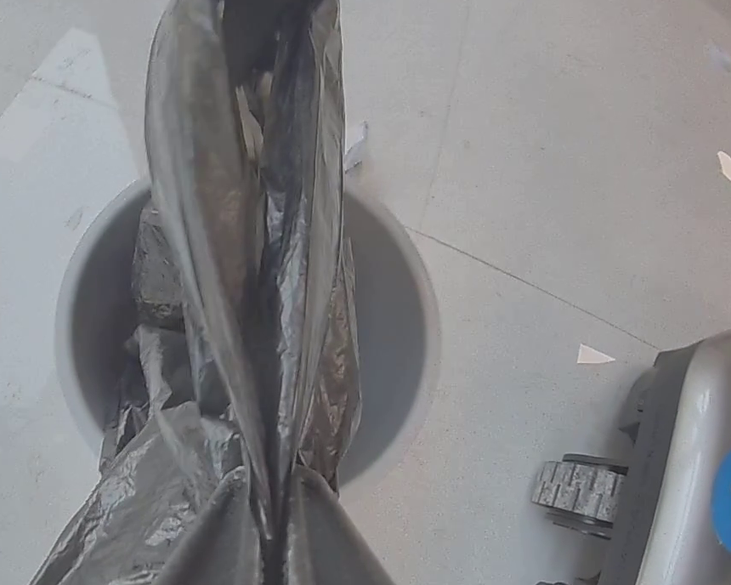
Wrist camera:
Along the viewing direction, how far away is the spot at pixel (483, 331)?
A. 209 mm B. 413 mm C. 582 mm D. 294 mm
C
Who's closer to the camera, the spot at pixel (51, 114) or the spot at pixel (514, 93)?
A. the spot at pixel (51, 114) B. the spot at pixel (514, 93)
A
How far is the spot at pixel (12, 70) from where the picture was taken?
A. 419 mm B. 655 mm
A
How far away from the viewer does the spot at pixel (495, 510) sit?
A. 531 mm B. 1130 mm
A
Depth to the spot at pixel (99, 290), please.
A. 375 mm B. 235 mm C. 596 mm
B
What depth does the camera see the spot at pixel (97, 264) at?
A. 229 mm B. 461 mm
A
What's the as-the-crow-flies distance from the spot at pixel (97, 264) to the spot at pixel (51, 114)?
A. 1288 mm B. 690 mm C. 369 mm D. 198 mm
C
